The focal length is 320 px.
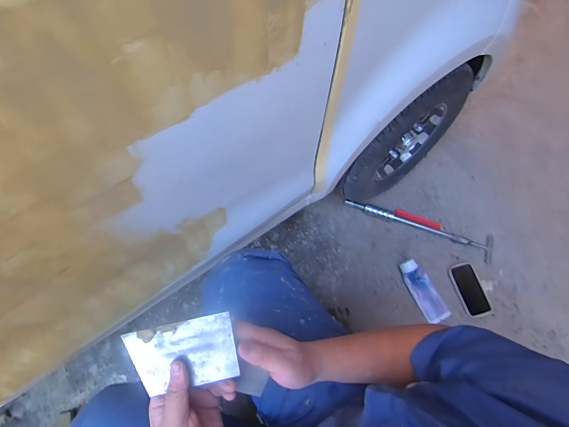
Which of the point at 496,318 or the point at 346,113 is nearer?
the point at 346,113

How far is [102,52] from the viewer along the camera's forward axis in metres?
0.251

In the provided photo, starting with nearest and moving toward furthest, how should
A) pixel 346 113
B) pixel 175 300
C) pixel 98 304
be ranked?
pixel 98 304 < pixel 346 113 < pixel 175 300

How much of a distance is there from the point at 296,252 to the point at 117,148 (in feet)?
2.539

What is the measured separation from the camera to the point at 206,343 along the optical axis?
0.376 meters

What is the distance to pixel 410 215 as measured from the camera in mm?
1083

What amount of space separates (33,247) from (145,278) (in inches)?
9.55

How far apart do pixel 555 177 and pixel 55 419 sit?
71.75 inches

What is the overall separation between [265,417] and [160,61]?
540 millimetres

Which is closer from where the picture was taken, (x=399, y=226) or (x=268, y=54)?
(x=268, y=54)

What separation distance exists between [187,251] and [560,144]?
1.477 metres

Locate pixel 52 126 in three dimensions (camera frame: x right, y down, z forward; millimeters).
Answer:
(-193, -72, 267)

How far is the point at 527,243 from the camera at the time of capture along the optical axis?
44.36 inches

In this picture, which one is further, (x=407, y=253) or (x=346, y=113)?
(x=407, y=253)

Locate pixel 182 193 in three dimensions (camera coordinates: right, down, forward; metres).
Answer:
(-0.149, -0.030, 0.468)

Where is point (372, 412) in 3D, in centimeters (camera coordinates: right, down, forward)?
(9.6, 21.7, 35.2)

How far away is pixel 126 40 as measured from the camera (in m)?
0.255

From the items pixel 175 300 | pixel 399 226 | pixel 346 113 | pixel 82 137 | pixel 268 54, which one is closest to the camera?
pixel 82 137

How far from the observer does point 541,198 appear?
3.883ft

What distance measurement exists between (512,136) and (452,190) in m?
0.406

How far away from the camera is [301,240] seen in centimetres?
104.9

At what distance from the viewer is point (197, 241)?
60.1 centimetres

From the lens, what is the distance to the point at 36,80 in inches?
9.35
